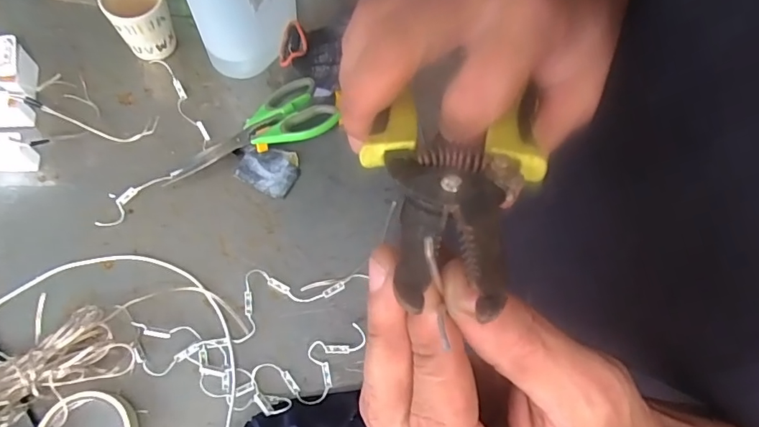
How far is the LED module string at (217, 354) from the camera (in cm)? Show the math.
Endpoints: (136, 338), (363, 344)
Actual span ≈ 24.4 cm
Apparent span = √((363 − 136)² + (344 − 338)²) = 227 px
Focal length ≈ 490 px
Distance from the camera = focal length × actual span / apparent span = 490 × 24.4 / 227 = 52.7 cm
